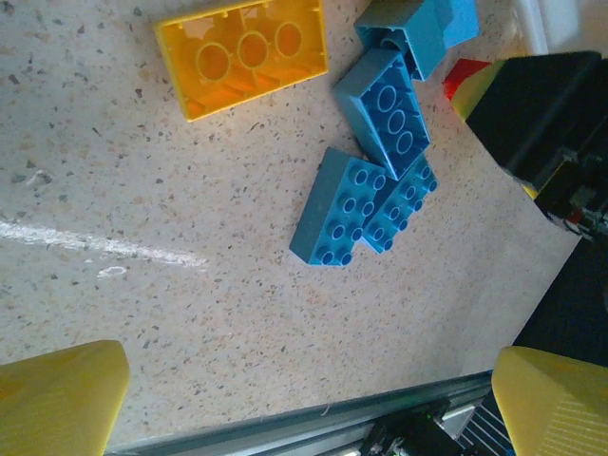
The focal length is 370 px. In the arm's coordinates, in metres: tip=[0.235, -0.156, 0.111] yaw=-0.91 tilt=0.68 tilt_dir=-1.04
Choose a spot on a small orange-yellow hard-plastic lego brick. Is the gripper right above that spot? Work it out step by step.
Small orange-yellow hard-plastic lego brick: pixel (233, 54)
Spot straight below the gripper: (166, 210)
Error right in the image ≈ 0.029 m
Error up in the image ≈ 0.061 m
Image right, in the arm's axes = (cos(yaw), sin(yaw)) = (cos(-0.91), sin(-0.91)) = (0.614, -0.790)
Image up, in the arm's axes = (-sin(yaw), cos(yaw)) = (0.790, 0.614)
Move = error right × image right + error up × image up = 0.029 × (0.614, -0.790) + 0.061 × (0.790, 0.614) = (0.066, 0.015) m
Target = tip + move = (0.235, -0.156) + (0.066, 0.015) = (0.301, -0.141) m
Length of the move = √(0.066² + 0.015²) = 0.068 m
Lined up (within 0.02 m)? 0.068 ≥ 0.02, so no
